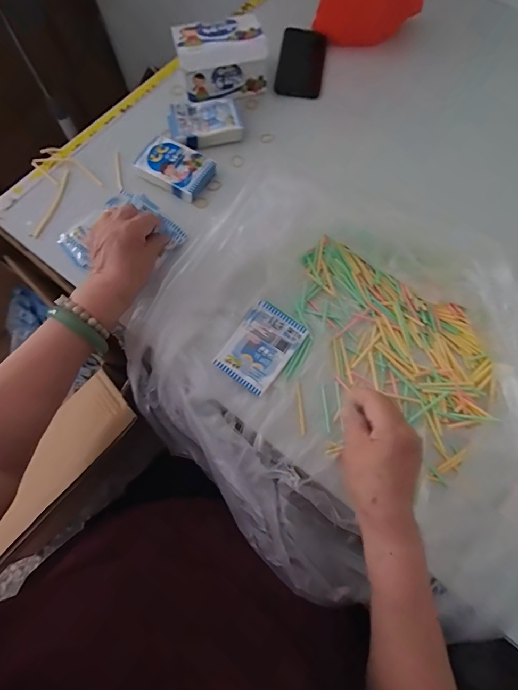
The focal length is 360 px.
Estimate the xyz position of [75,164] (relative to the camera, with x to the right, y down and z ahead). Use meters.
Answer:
(-0.281, -0.276, 0.554)

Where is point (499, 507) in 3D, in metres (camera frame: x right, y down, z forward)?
(0.250, 0.170, 0.372)

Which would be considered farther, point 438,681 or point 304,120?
point 304,120

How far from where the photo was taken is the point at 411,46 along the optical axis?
662 millimetres

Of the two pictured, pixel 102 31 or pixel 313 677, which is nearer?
pixel 313 677

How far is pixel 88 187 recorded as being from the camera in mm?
543

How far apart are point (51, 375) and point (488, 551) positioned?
483 mm

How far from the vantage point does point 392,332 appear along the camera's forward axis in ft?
1.49

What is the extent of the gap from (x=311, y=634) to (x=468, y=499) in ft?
0.72

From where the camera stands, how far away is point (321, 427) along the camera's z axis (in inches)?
16.46

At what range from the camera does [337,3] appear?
57.6 cm

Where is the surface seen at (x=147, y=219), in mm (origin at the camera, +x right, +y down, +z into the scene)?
(-140, -157, 453)

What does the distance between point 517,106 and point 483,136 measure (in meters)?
0.07

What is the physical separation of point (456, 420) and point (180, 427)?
32.2 centimetres

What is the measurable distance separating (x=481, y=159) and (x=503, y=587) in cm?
76.4

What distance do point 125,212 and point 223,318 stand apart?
174 mm

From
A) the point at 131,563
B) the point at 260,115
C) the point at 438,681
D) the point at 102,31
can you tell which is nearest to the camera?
the point at 438,681

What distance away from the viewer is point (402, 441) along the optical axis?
306mm

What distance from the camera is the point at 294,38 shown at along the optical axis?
0.64m

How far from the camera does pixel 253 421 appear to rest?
42.0 cm

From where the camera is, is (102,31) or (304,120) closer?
(304,120)

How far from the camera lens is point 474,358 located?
0.45 m

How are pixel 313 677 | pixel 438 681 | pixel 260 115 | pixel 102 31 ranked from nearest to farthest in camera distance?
pixel 438 681 < pixel 313 677 < pixel 260 115 < pixel 102 31
